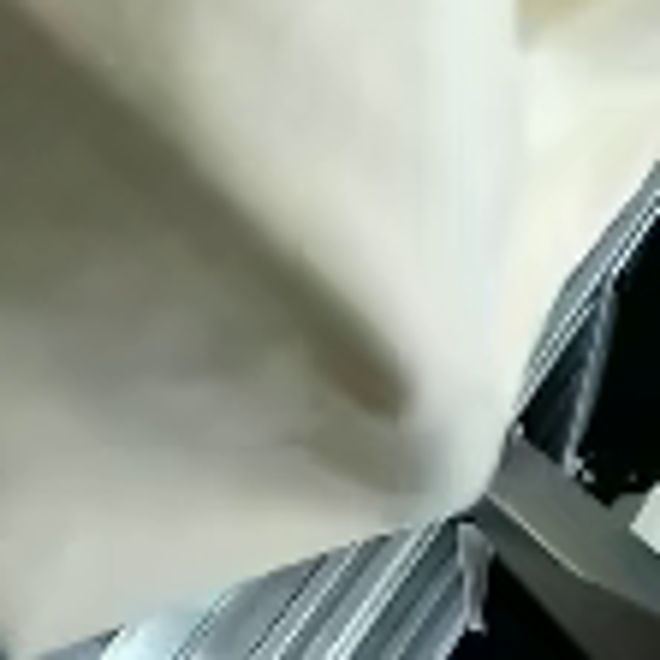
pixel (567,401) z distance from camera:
616 millimetres
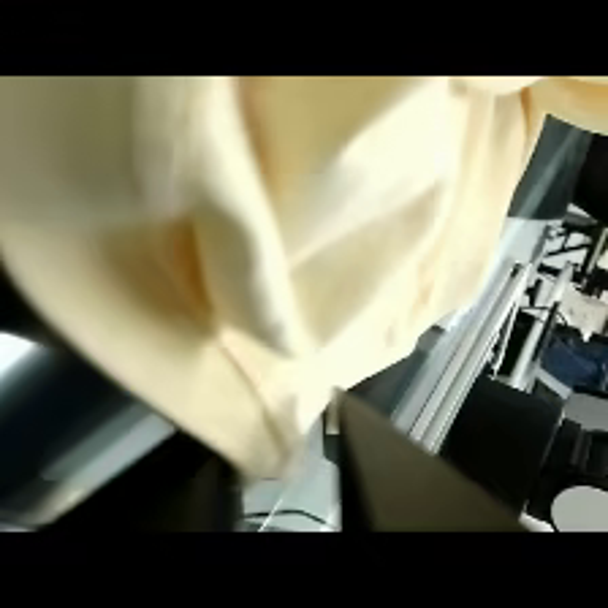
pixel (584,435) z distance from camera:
508 millimetres
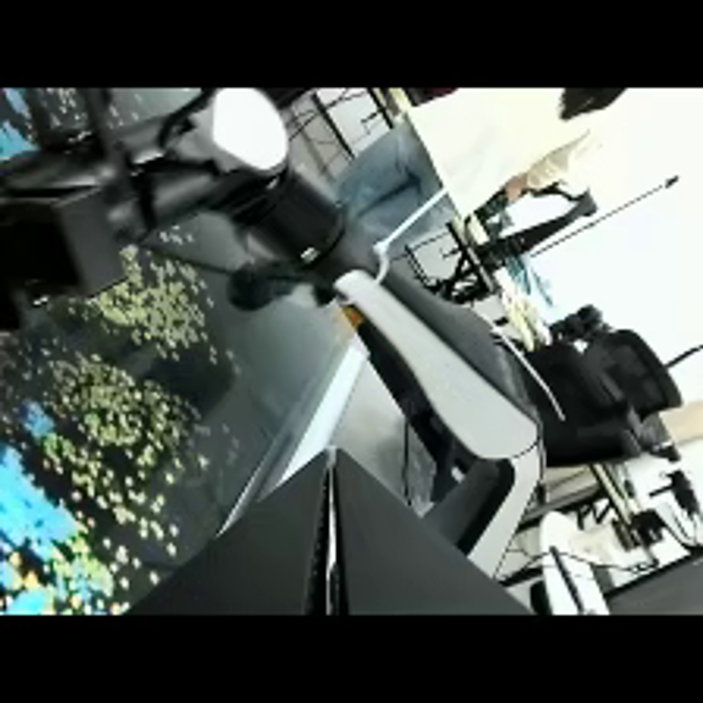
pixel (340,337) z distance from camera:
1204 millimetres
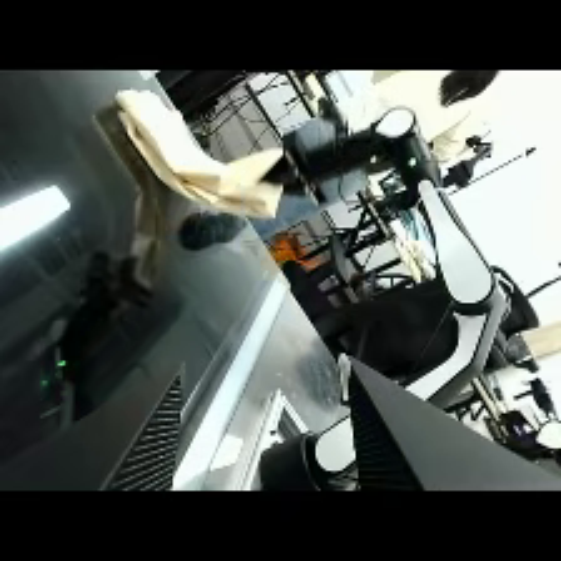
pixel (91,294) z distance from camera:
700 millimetres
